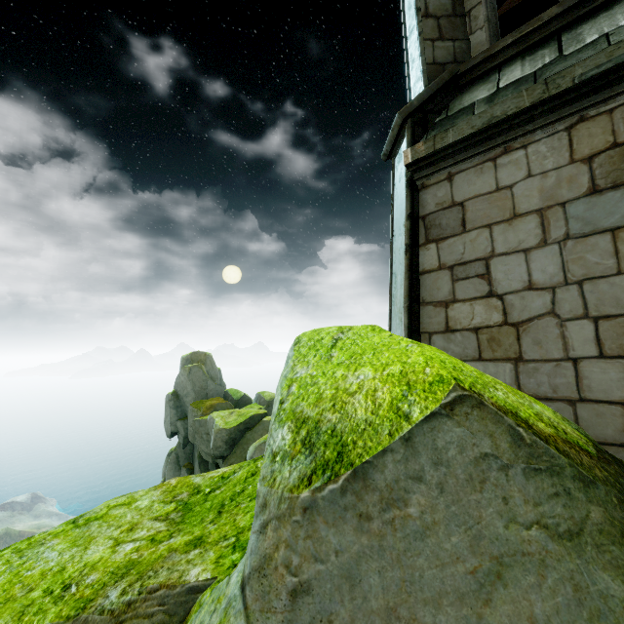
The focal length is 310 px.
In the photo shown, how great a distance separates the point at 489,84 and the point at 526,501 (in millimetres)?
4514

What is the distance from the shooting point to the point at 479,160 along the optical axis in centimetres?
346

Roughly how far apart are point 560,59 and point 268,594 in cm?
485

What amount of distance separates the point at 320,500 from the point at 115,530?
1561 millimetres

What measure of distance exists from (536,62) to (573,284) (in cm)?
250

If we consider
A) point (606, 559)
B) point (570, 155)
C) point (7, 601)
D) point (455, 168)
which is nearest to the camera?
point (606, 559)

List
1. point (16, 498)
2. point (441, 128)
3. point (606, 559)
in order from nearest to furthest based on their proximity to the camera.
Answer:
point (606, 559)
point (441, 128)
point (16, 498)

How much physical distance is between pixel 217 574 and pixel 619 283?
3.49 meters

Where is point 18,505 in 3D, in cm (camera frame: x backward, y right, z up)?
(-5791, -5456, -3592)

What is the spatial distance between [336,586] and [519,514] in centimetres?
64

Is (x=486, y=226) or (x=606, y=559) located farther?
(x=486, y=226)

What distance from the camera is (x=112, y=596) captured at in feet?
4.54

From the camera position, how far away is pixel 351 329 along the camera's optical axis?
2.18 meters

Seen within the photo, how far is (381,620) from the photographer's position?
957mm

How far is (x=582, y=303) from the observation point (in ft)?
8.96

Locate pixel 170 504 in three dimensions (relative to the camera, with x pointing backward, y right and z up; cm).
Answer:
(-213, -97, -131)

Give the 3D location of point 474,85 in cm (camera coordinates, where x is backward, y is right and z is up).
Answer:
(-396, 206, 288)

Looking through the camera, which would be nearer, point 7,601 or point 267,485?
point 267,485

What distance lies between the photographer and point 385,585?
3.21 ft

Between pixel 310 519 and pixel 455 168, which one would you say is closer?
pixel 310 519

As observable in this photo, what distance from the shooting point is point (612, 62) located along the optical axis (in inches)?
101

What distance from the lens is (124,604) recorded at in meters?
1.35

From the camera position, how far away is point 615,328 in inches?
101
